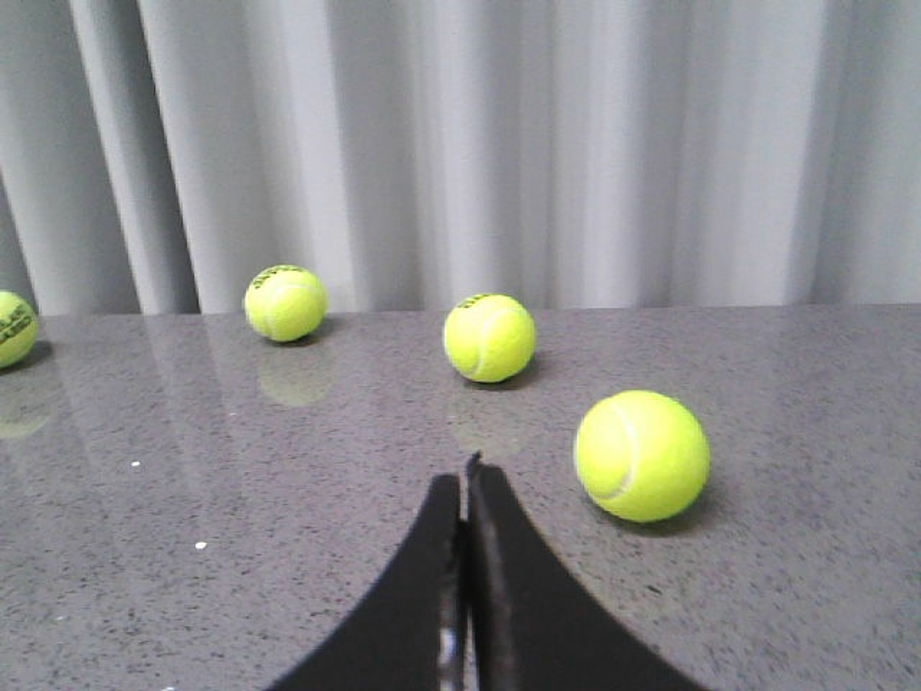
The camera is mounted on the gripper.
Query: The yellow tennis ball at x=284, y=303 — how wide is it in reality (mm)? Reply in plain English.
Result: It measures about 68 millimeters.
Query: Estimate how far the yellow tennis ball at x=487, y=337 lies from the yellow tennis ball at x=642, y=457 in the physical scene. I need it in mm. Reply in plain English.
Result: About 175 millimeters apart.
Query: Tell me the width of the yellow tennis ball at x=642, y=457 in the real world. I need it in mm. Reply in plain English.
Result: Probably around 66 millimeters.
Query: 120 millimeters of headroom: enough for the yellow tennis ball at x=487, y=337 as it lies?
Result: yep
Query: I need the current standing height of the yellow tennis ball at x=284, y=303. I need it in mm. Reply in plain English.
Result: It's 60 millimeters tall.
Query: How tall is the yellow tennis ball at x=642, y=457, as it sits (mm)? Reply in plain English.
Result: It stands 62 millimeters high.
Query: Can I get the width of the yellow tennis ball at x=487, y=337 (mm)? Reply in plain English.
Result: About 67 millimeters.
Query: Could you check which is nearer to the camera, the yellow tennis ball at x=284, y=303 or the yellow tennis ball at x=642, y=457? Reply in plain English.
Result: The yellow tennis ball at x=642, y=457, by the look of it.
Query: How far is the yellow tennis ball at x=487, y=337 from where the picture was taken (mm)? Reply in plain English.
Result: It's roughly 494 millimeters from the lens.
